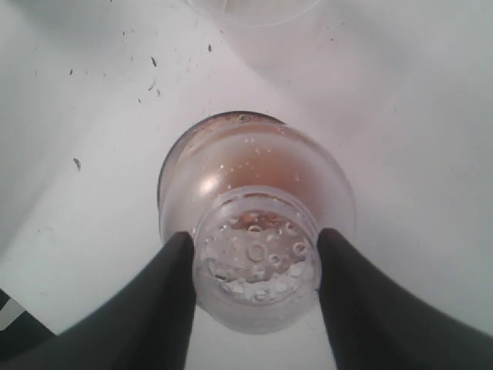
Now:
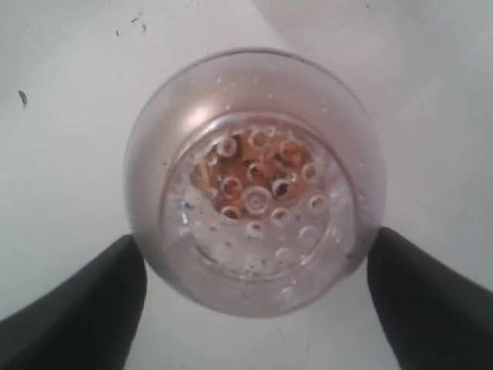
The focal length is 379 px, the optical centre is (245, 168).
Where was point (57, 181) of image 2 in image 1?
[110, 223]
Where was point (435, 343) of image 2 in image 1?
on the gripper
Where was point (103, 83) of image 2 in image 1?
[134, 141]
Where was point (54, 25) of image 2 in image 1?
[92, 104]
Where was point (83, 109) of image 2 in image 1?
[122, 164]
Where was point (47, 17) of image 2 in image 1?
[86, 99]
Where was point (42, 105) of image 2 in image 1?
[92, 166]
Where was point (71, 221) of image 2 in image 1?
[125, 253]
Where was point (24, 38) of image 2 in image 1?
[72, 118]
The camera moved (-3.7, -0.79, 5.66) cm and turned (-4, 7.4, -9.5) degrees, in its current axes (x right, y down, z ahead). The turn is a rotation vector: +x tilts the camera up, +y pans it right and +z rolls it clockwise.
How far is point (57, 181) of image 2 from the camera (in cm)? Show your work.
Match in image 1: (110, 223)
Lens distortion: small
Corrected for the turn = (110, 223) rotated by (4, -7.4, 9.5) degrees = (47, 170)
Disparity in y = 170 − 181 = -11 px
Pixels from centre = 170 − 168 = 2 px
Depth = (focal length × move down − pixels from centre × move ahead) ÷ disparity = (379 × (-0.79) − 2 × 5.66) ÷ (-11) = (-299.41 − 11.32) ÷ (-11) = -310.73 ÷ (-11) = 28.2 cm
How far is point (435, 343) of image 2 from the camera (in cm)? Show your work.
Match in image 1: it moves with the camera, so can't triangulate
Depth by eye ≈ 7.4 cm
